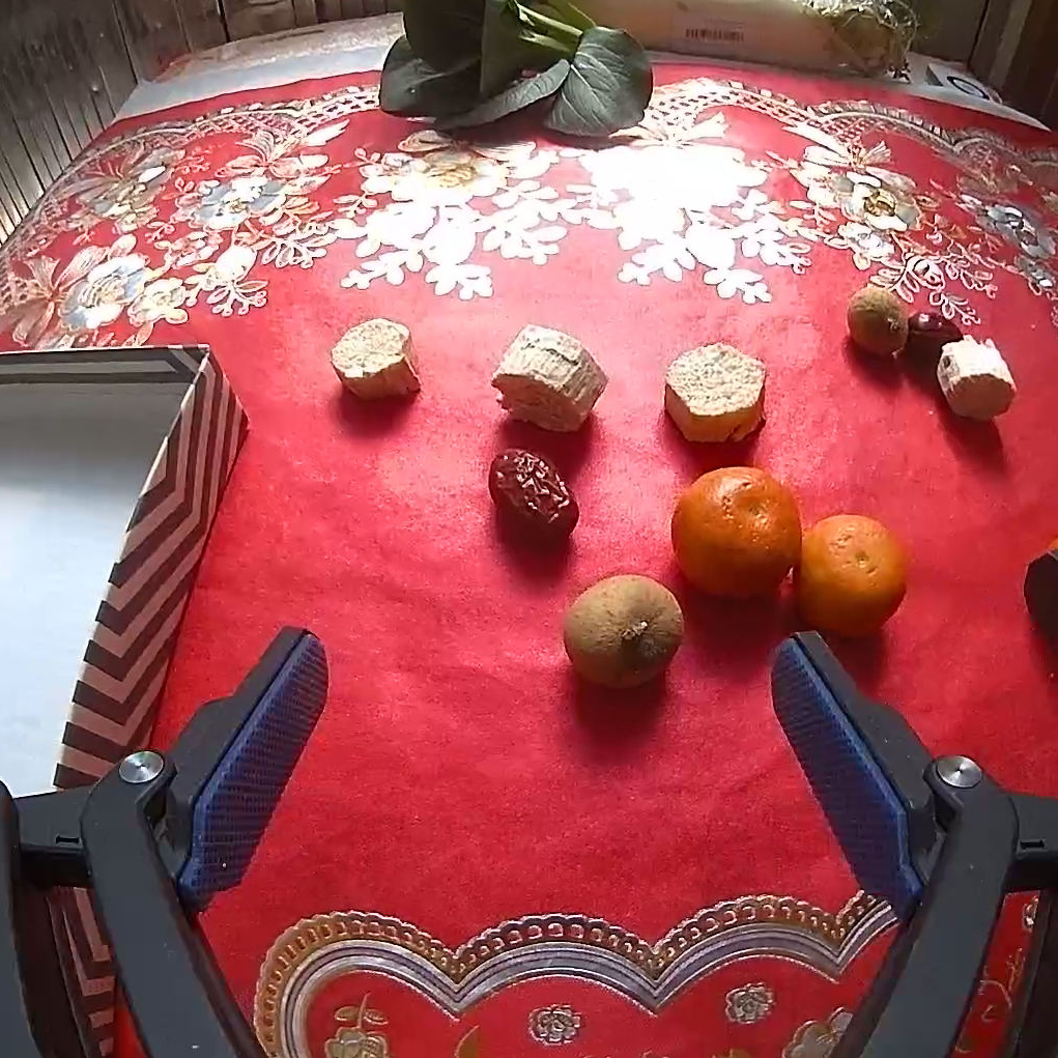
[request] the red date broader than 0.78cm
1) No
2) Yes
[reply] 2)
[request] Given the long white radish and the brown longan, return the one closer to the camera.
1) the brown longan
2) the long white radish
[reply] 1)
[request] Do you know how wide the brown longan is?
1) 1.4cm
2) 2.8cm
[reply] 2)
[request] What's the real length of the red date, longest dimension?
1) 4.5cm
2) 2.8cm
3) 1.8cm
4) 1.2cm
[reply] 2)
